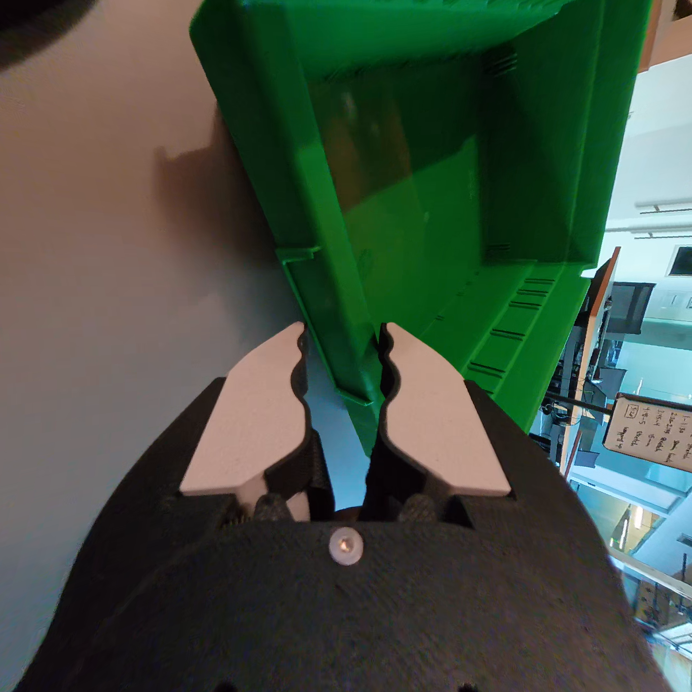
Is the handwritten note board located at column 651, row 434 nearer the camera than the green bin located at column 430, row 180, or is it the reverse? green bin
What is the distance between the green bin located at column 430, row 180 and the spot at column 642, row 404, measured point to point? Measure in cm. 132.0
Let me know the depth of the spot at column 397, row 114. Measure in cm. 18.0
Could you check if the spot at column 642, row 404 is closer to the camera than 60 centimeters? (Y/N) N
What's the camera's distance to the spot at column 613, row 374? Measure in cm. 304.8
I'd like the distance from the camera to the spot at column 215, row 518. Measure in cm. 5.7
